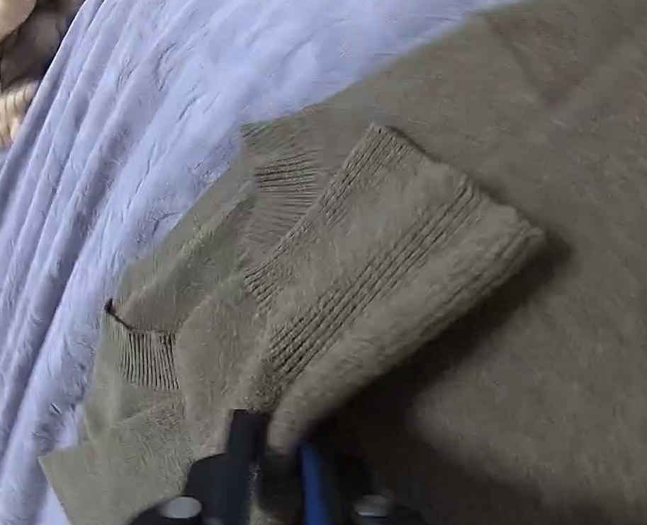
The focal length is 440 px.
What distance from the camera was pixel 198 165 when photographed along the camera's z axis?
0.204 meters

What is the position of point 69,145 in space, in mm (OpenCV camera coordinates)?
(-250, -126, 376)

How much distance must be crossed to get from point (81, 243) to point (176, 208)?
140mm

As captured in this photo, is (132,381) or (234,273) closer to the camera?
(234,273)

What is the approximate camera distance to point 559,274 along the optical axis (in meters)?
0.103

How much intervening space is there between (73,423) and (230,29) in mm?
298

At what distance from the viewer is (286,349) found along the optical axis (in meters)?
0.120

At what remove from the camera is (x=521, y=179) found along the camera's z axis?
4.40 inches

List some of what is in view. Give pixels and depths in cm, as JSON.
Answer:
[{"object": "sleeve", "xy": [390, 270], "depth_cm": 11.3}, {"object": "ribbed collar", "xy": [141, 355], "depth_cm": 20.1}]

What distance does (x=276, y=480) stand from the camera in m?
0.109

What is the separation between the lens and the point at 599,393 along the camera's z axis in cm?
9.2

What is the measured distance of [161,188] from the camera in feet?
0.731

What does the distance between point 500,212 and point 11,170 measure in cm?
62.4

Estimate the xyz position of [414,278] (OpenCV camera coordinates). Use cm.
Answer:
(2.3, 0.4, 10.8)

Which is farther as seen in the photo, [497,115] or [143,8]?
[143,8]

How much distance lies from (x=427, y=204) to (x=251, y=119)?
0.106 m

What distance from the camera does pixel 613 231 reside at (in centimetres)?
9.6

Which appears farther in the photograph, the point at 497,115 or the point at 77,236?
the point at 77,236
